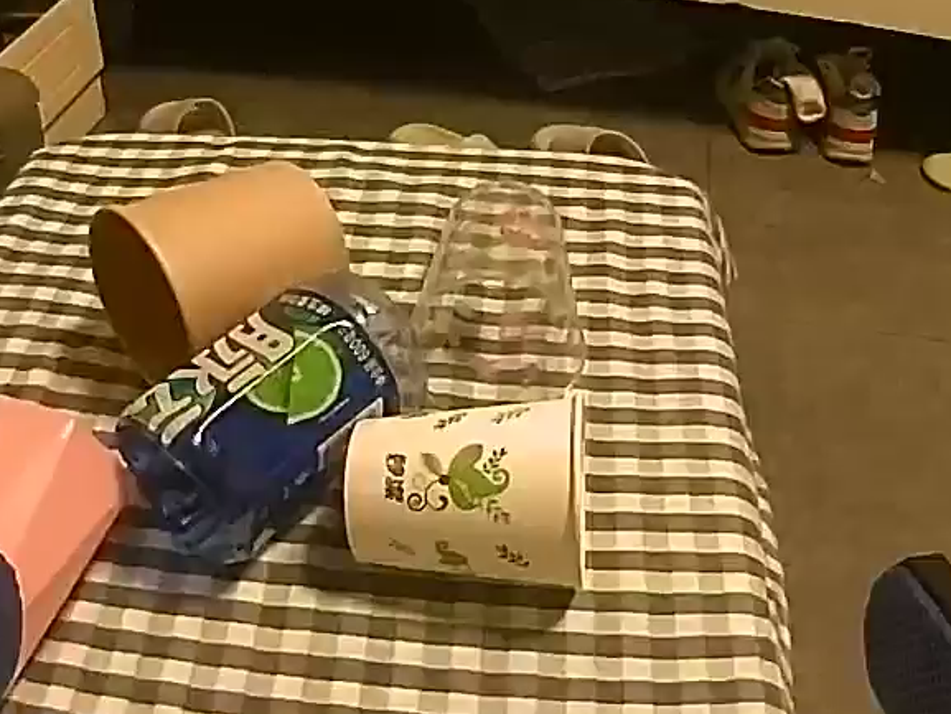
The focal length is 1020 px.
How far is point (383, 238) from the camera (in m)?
0.523
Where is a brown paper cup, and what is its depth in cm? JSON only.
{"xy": [220, 256], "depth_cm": 40.0}
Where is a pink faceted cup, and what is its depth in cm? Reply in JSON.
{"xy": [30, 498], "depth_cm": 32.4}
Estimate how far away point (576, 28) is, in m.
1.694
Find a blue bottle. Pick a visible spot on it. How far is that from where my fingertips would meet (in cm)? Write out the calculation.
Where the fingertips would meet: at (454, 539), depth: about 12.9 cm
Blue bottle: at (269, 416), depth: about 35.1 cm
Ahead = object depth - fingertip depth = 35.1 - 12.9 = 22.2 cm
Right of the fingertips: about -6.3 cm
Down from the fingertips: about 1.9 cm
Distance = sqrt(ahead^2 + right^2 + down^2) = sqrt(22.2^2 + (-6.3)^2 + 1.9^2) = 23.2 cm
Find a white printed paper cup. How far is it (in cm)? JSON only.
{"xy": [475, 490], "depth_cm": 33.1}
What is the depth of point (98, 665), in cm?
33.2
